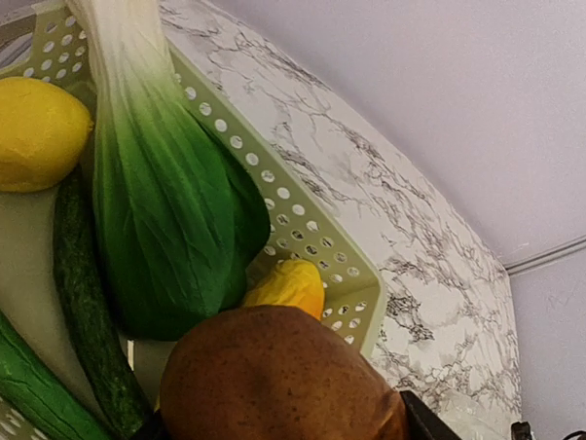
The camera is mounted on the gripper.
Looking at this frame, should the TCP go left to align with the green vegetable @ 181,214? yep
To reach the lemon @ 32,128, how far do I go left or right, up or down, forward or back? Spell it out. left thirteen centimetres, up nine centimetres, forward seven centimetres
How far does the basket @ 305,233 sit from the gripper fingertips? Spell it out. fourteen centimetres
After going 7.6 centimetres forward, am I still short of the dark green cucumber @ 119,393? nope
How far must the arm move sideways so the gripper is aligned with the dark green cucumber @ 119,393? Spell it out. left nine centimetres
